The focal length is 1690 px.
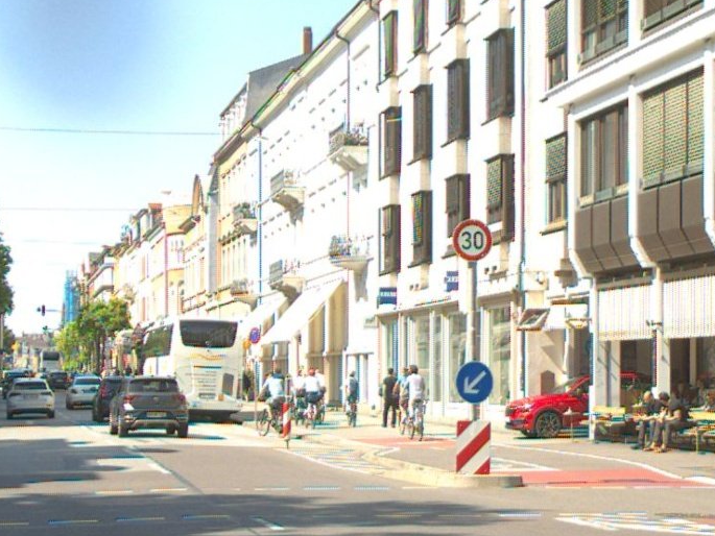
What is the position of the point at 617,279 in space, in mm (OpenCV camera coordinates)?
(5989, 274, 38754)

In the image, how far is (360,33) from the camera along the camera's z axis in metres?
66.1

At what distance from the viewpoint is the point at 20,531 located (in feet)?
55.4

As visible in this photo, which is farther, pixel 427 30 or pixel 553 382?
pixel 427 30

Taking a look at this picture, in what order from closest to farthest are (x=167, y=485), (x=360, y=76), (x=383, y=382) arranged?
(x=167, y=485) < (x=383, y=382) < (x=360, y=76)

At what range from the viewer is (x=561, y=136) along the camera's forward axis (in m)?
42.3

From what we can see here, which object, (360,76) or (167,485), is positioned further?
(360,76)

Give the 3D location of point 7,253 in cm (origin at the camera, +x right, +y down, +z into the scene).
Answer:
(-1116, -41, 5403)

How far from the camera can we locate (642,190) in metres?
36.4

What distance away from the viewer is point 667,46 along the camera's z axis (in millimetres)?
34034

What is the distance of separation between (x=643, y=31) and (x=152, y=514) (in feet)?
69.6

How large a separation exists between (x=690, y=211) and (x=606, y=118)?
6.83 m

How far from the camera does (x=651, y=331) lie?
1456 inches

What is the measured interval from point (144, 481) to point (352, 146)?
1571 inches

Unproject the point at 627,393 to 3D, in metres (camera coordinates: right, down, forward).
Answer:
(6.49, 2.87, 40.26)

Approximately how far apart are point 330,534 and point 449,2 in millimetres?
38496

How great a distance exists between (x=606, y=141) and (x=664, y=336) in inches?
220

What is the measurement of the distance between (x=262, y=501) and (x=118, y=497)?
226 centimetres

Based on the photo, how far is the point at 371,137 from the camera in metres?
63.9

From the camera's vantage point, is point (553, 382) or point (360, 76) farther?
point (360, 76)

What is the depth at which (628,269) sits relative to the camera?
1535 inches

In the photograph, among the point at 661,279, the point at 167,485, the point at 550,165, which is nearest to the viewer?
the point at 167,485

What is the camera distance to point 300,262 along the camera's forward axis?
77.5 meters
